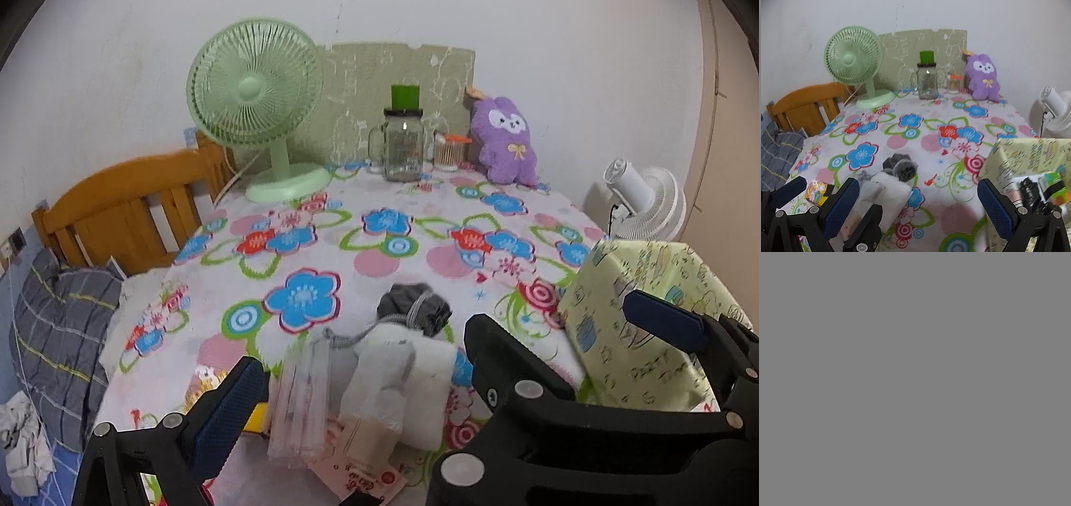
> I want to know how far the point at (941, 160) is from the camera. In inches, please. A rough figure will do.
Relative to the camera, the point at (941, 160) sits at a depth of 11 inches.
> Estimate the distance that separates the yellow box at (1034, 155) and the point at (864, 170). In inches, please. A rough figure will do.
Measured in 3D, the distance from the yellow box at (1034, 155) to the point at (864, 170) is 13 inches.
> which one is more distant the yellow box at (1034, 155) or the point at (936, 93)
Of the yellow box at (1034, 155) and the point at (936, 93), the one with the larger depth is the point at (936, 93).
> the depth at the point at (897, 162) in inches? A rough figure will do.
The point at (897, 162) sits 10 inches from the camera.
